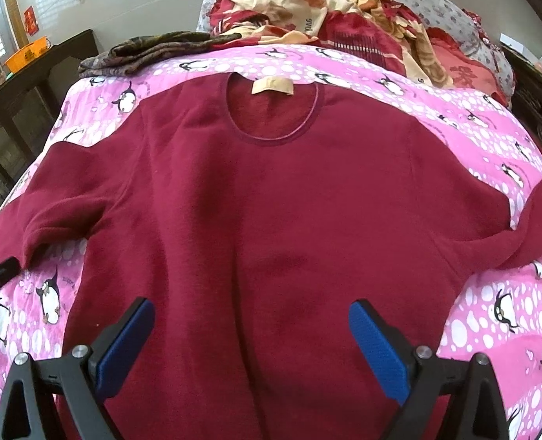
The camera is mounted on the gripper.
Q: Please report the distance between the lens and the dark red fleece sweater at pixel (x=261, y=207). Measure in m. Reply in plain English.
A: From the lens, the dark red fleece sweater at pixel (x=261, y=207) is about 0.193m away.
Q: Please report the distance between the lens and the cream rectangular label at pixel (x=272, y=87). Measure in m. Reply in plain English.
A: From the lens, the cream rectangular label at pixel (x=272, y=87) is about 0.236m away.
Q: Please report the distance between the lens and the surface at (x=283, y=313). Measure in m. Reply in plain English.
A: From the lens, the surface at (x=283, y=313) is about 0.145m away.
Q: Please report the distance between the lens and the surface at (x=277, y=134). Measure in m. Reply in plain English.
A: From the lens, the surface at (x=277, y=134) is about 0.229m away.
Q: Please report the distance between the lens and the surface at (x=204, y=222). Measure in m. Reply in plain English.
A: From the lens, the surface at (x=204, y=222) is about 0.172m away.
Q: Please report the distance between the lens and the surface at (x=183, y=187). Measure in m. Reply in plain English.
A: From the lens, the surface at (x=183, y=187) is about 0.180m away.
